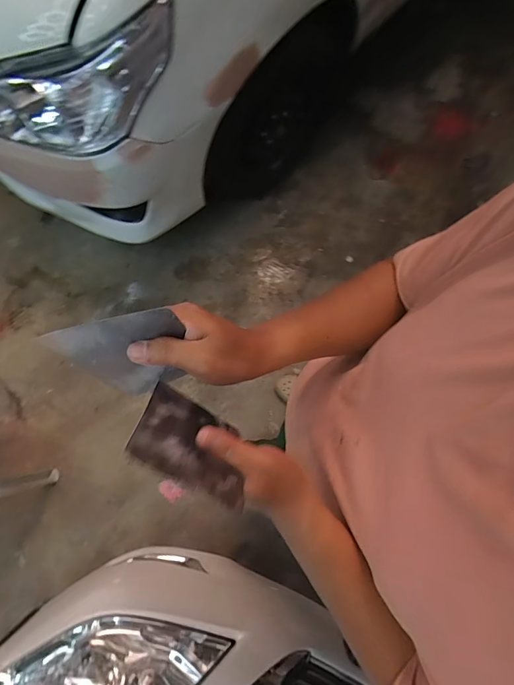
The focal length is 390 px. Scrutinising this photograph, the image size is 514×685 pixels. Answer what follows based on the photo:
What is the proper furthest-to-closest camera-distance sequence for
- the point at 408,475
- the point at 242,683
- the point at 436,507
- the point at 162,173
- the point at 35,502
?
the point at 35,502
the point at 162,173
the point at 242,683
the point at 408,475
the point at 436,507

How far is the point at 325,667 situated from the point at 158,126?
60.02 inches

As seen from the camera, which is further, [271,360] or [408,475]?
[271,360]

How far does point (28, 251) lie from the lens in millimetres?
1645

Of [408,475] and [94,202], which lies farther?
[94,202]

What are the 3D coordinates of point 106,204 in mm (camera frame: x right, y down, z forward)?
(-458, -420, 1175)

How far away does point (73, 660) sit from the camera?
75.8 centimetres

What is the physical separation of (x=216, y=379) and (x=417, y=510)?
0.185m

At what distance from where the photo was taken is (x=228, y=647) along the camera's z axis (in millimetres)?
845

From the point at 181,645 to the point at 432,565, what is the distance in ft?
2.662

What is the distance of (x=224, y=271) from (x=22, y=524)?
1.278 meters

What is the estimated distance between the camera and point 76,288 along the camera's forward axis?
64.24 inches

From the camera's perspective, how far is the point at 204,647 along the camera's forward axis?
84.5cm

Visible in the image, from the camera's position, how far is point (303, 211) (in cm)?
176.9

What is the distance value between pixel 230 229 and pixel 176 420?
146.8 centimetres

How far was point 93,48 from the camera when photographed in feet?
2.686

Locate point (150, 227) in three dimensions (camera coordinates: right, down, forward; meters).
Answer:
(-0.378, -0.408, 1.365)

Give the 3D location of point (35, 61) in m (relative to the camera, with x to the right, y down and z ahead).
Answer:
(-0.494, -0.628, 0.859)

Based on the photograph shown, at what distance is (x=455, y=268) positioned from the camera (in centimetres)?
31.5

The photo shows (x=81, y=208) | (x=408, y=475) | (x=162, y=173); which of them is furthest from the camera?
(x=81, y=208)

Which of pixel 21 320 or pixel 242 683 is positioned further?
pixel 21 320

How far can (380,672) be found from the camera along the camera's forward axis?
353 millimetres

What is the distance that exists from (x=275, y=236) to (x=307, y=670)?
1484 mm
